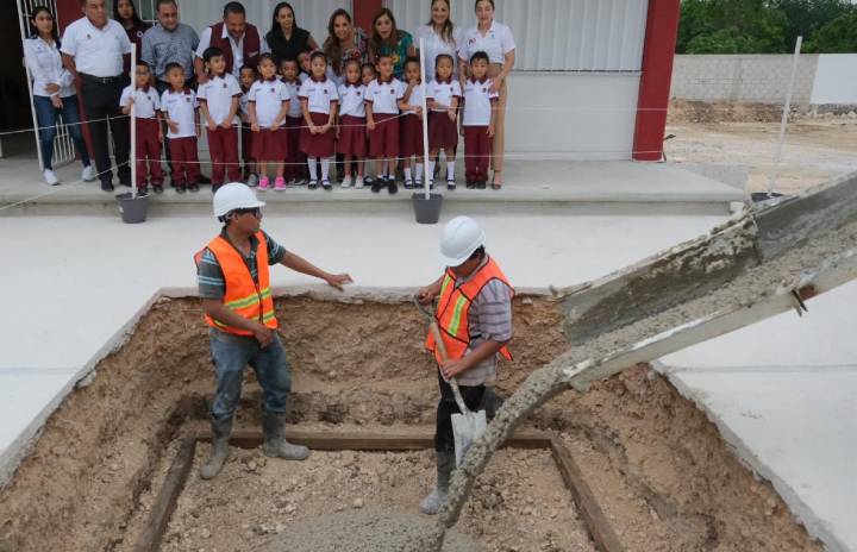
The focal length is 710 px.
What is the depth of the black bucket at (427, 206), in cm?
633.6
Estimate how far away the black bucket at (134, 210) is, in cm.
630.1
